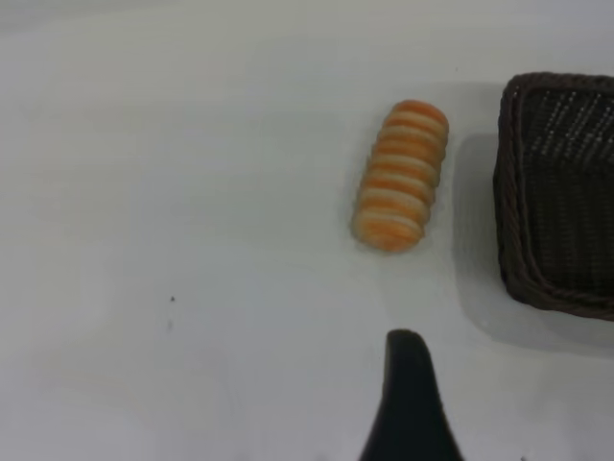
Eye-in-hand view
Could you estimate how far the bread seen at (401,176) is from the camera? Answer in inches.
20 in
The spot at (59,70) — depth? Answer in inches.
22 in
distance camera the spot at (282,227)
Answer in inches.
20 in
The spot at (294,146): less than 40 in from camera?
Yep
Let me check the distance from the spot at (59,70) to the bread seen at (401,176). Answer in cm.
34 cm
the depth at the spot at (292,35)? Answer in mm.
601 mm
